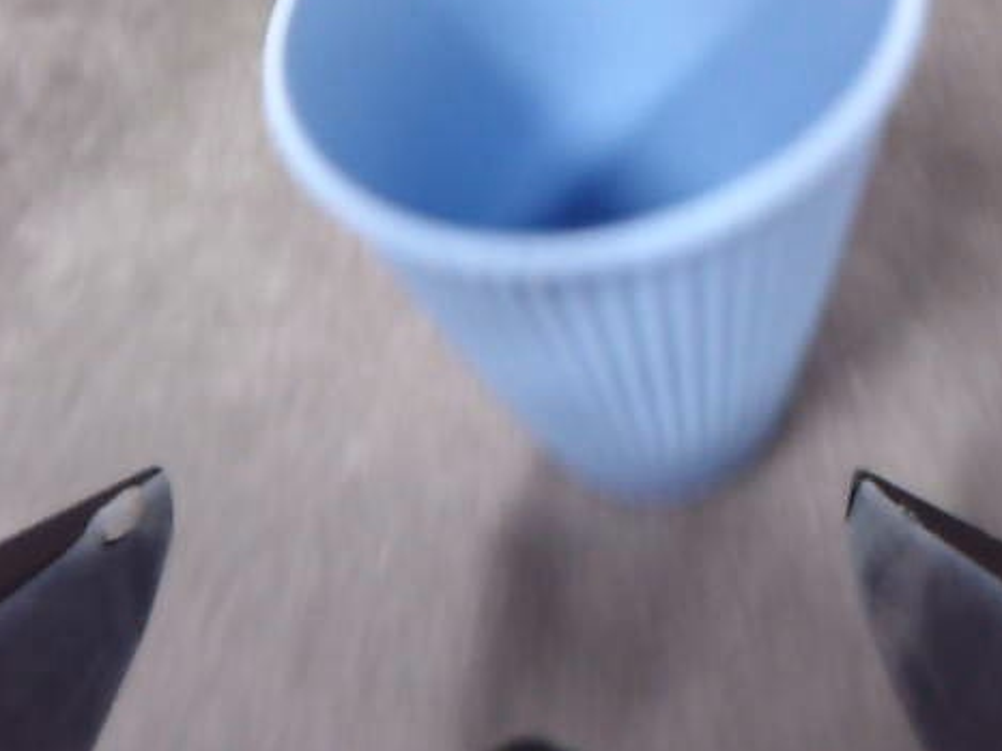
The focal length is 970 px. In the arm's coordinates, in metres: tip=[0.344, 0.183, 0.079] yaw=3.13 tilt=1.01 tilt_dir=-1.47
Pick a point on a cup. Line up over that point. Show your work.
Cup: at (590, 52)
Going straight down, the gripper lands at: (567, 638)
Error right in the image ≈ 0.014 m
Error up in the image ≈ 0.079 m
Image right, in the arm's axes = (cos(yaw), sin(yaw)) = (cos(3.13), sin(3.13)) = (-1.000, 0.012)
Image up, in the arm's axes = (-sin(yaw), cos(yaw)) = (-0.012, -1.000)
Move = error right × image right + error up × image up = 0.014 × (-1.000, 0.012) + 0.079 × (-0.012, -1.000) = (-0.015, -0.079) m
New position = tip + move = (0.344, 0.183) + (-0.015, -0.079) = (0.329, 0.104) m
Distance to move = √((-0.015)² + (-0.079)²) = 0.080 m
Already lined up (within 0.02 m)? 0.080 ≥ 0.02, so no
